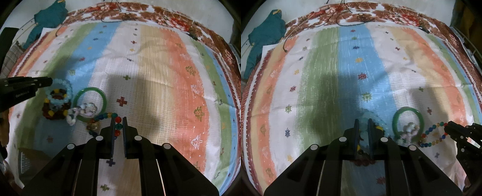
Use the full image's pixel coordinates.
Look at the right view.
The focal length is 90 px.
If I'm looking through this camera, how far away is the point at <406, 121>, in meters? Roughly 0.172 m
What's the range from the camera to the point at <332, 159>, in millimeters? Roughly 50 mm
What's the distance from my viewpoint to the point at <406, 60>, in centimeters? Roughly 24.3 cm
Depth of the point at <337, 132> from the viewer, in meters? Roughly 0.160 m
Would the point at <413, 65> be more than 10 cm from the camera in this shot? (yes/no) Yes
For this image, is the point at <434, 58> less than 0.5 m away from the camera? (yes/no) Yes
